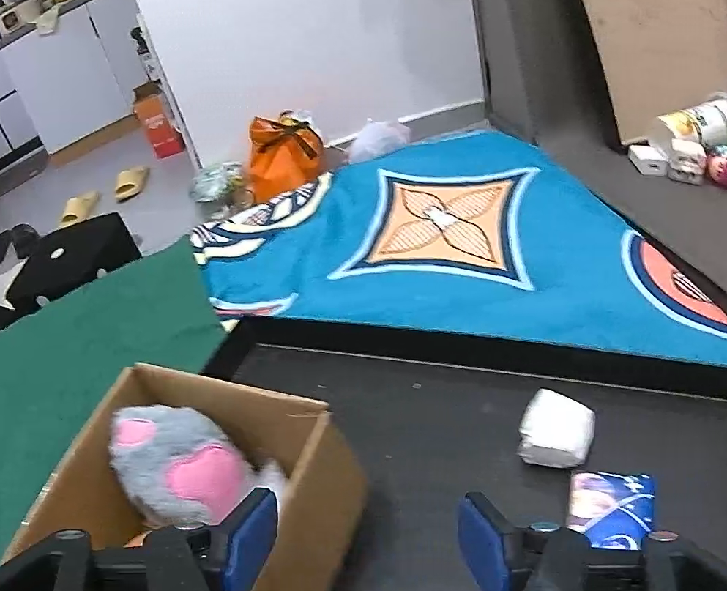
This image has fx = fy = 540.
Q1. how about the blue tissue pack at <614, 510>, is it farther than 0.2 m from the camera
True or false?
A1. true

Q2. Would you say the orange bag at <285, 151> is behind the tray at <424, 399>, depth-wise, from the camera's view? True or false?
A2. true

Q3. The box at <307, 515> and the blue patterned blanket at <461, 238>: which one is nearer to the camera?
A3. the box

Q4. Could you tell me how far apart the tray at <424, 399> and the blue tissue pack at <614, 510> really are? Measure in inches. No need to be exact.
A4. 6 in

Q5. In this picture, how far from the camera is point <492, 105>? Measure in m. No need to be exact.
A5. 1.70 m

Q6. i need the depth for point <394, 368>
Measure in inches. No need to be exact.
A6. 17 in

